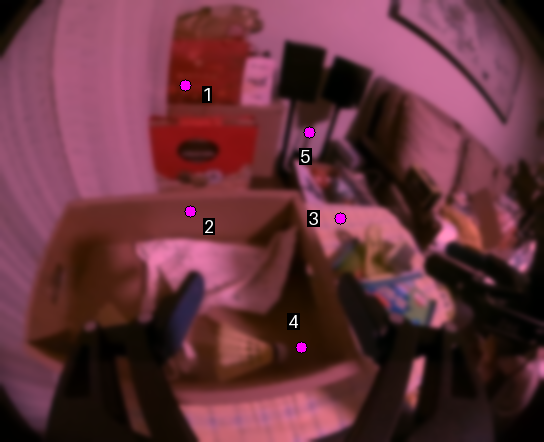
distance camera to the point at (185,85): 18.6 inches
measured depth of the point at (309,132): 41.5 inches
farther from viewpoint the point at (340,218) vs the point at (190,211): the point at (340,218)
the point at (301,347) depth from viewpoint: 8.7 inches
